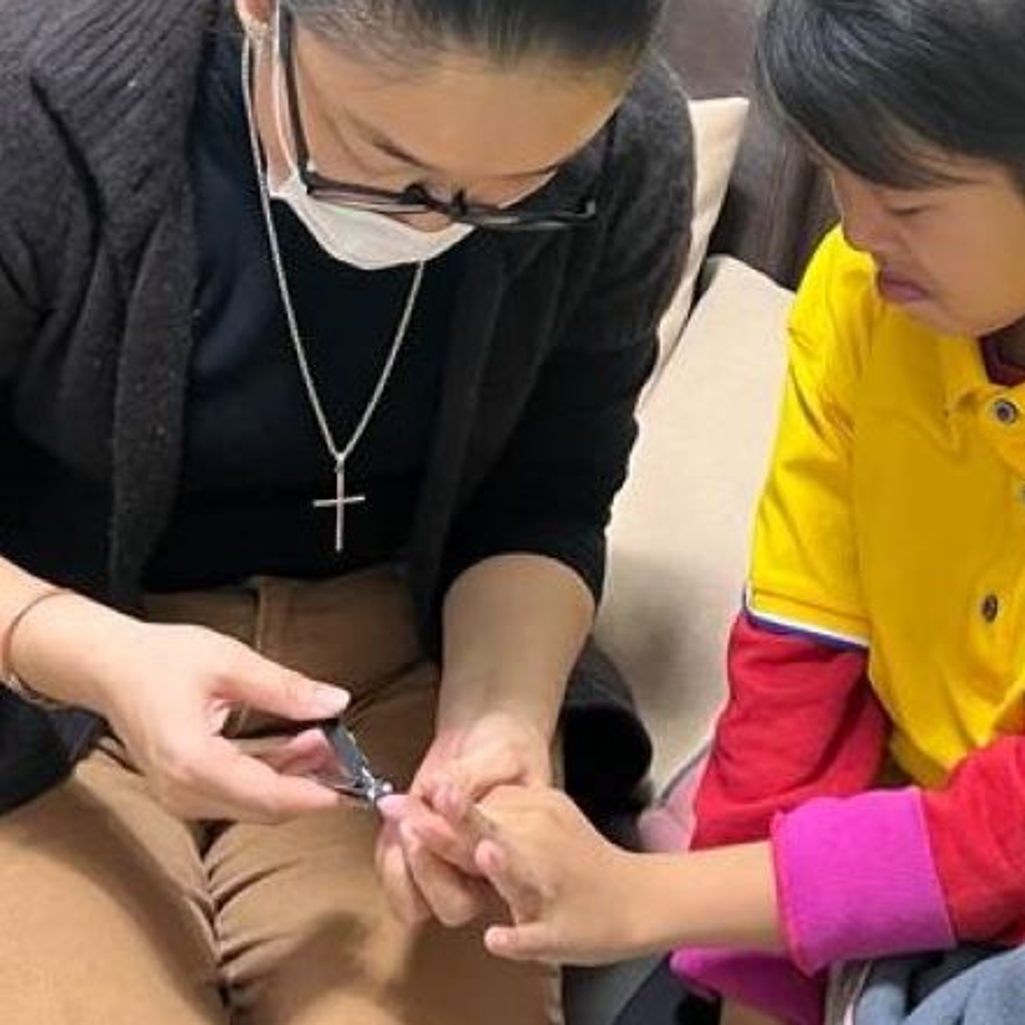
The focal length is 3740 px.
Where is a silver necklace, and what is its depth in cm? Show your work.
Location: (296, 328)
Edge pixels: (249, 45), (342, 552)
Size in the image = √((342 − 249)² + (552 − 45)²) = 515 px
Physical size ≈ 25.0 cm
Distance = focal length × physical size ÷ size in the image = 3740 × 25.0 ÷ 515 = 181.6 cm
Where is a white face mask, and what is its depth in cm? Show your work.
Location: (326, 217)
Edge pixels: (240, 12), (400, 268)
Size in the image = √((400 − 240)² + (268 − 12)²) = 302 px
Physical size ≈ 13.5 cm
Distance = focal length × physical size ÷ size in the image = 3740 × 13.5 ÷ 302 = 167.2 cm
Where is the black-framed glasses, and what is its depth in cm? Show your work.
Location: (419, 191)
Edge pixels: (289, 133), (591, 219)
Size in the image = √((591 − 289)² + (219 − 133)²) = 314 px
Physical size ≈ 13.7 cm
Distance = focal length × physical size ÷ size in the image = 3740 × 13.7 ÷ 314 = 163.2 cm
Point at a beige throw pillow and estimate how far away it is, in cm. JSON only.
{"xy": [721, 482], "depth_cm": 202.0}
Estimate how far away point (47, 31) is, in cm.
168.1
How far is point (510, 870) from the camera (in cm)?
161.6
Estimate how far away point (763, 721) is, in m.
1.72
